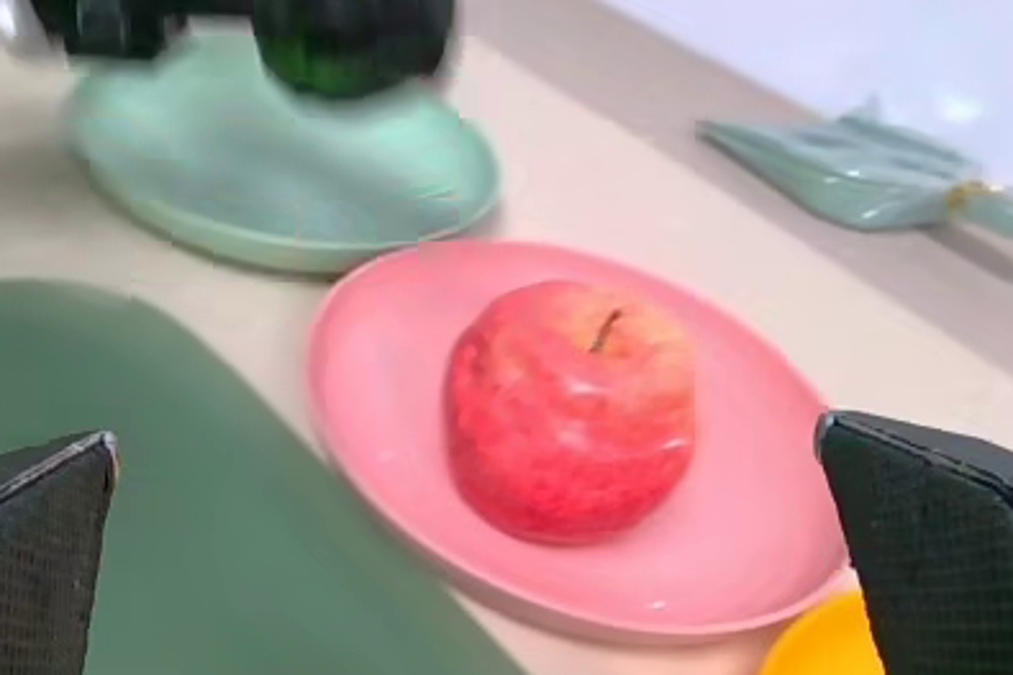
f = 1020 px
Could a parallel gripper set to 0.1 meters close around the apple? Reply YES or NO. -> YES
